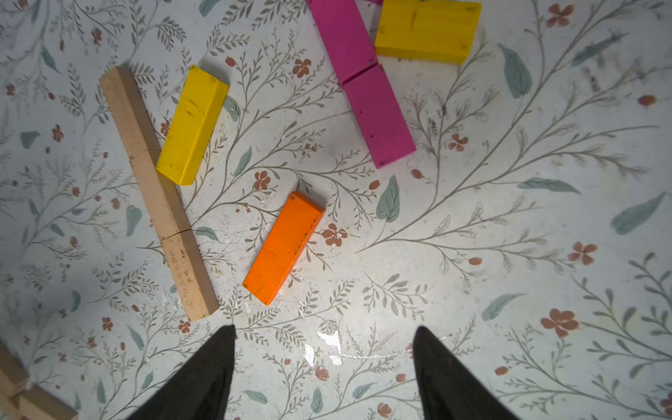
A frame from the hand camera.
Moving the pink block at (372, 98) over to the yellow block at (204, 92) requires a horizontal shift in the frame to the left.
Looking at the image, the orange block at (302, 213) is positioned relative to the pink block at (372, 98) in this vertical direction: down.
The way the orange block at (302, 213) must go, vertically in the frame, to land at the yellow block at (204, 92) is up.
